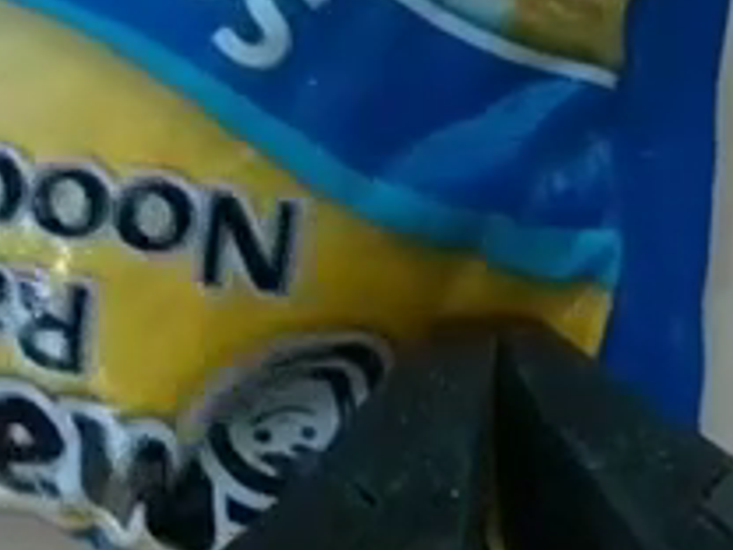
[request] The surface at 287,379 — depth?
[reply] 98 mm
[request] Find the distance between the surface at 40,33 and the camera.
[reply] 92 mm
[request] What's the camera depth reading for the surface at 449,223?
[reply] 97 mm
